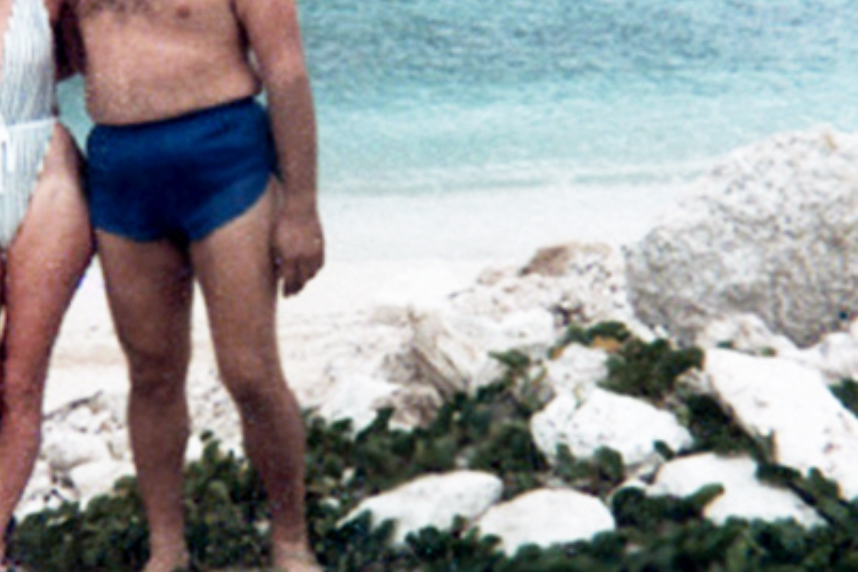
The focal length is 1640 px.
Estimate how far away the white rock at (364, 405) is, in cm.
601.2
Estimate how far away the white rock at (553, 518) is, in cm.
464.8
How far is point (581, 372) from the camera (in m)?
5.566
